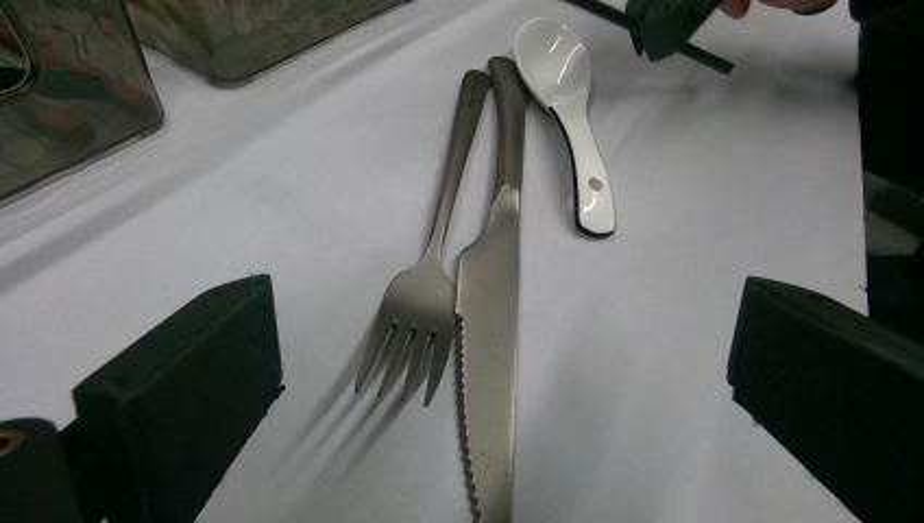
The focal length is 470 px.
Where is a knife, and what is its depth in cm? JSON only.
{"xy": [489, 258], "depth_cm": 16.6}
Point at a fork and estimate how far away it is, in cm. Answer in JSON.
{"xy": [412, 332], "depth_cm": 14.6}
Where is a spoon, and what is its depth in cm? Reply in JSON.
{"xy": [552, 62], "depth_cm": 23.5}
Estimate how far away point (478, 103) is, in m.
0.22
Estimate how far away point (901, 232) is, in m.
1.18
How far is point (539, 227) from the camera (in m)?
0.18
